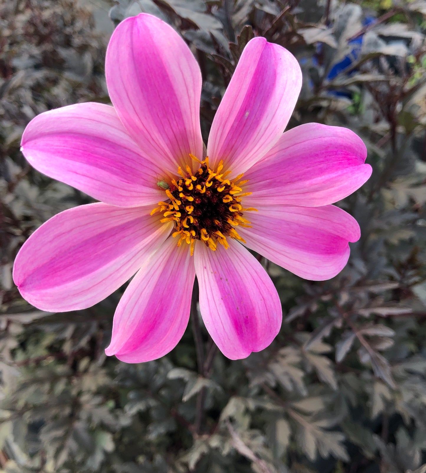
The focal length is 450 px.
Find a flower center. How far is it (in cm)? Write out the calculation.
Position in the image: (204, 206)
Edge pixels: (157, 185), (249, 222)
Apparent span = √((249 − 157)² + (222 − 185)²) = 99 px
Physical span ≈ 2.9 cm
Distance = focal length × physical span ÷ apparent span = 450 × 2.9 ÷ 99 = 13.2 cm
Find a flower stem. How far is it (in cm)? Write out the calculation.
Position in the image: (200, 356)
Edge pixels: (196, 280), (199, 433)
Apparent span = √((199 − 196)² + (433 − 280)²) = 153 px
Physical span ≈ 5.7 cm
Distance = focal length × physical span ÷ apparent span = 450 × 5.7 ÷ 153 = 16.8 cm
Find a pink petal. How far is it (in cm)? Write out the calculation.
Position in the image: (156, 89)
Edge pixels: (133, 17), (176, 170)
Apparent span = √((176 − 133)² + (170 − 17)²) = 159 px
Physical span ≈ 3.9 cm
Distance = focal length × physical span ÷ apparent span = 450 × 3.9 ÷ 159 = 11.0 cm
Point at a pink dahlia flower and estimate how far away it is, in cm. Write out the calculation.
Position in the image: (186, 195)
Edge pixels: (13, 274), (348, 130)
Apparent span = √((348 − 13)² + (274 − 130)²) = 365 px
Physical span ≈ 9.7 cm
Distance = focal length × physical span ÷ apparent span = 450 × 9.7 ÷ 365 = 12.0 cm
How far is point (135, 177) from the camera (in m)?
0.12
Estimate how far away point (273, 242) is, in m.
0.13
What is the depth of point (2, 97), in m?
0.19
